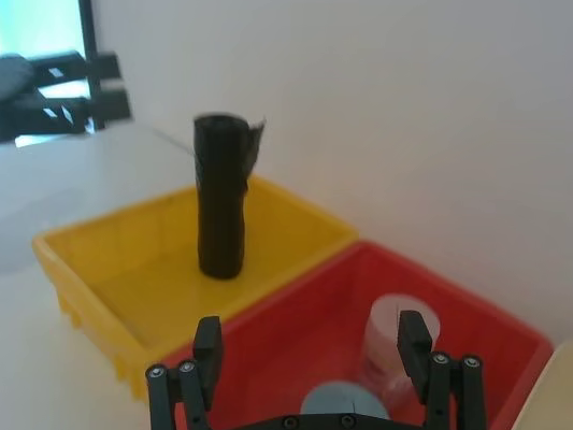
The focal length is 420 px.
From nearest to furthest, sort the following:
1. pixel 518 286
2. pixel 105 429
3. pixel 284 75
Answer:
pixel 105 429 → pixel 518 286 → pixel 284 75

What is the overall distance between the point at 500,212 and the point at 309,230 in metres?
0.189

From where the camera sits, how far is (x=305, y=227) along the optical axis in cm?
46.3

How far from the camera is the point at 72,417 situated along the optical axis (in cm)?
30.7

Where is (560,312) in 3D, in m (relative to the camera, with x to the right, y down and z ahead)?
(0.242, 0.086, 0.363)

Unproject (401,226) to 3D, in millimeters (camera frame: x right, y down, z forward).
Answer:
(123, 12, 451)

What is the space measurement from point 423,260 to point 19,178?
539 mm

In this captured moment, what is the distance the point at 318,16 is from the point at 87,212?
1.204 feet

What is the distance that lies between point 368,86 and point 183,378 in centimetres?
38.6

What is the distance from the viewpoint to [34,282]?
0.416 meters

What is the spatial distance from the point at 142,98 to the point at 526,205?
641mm

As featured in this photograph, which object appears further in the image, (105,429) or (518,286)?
(518,286)

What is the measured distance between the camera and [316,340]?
0.396 m

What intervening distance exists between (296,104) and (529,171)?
273 mm

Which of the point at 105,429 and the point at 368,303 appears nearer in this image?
the point at 105,429

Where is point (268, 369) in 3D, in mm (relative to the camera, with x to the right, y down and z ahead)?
(-16, 133, 359)

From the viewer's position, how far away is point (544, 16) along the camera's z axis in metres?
0.320

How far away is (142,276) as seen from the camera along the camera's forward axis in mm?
440

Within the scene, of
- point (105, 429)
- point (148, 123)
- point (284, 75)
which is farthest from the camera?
point (148, 123)

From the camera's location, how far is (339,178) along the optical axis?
49.5 cm

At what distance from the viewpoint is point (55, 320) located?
1.245 ft

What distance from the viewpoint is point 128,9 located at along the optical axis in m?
0.723
